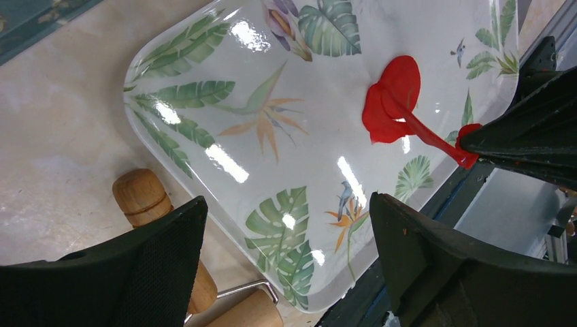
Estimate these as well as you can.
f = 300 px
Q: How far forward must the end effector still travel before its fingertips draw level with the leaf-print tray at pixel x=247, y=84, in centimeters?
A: Approximately 11.0 cm.
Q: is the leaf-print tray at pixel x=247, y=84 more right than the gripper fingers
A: Nope.
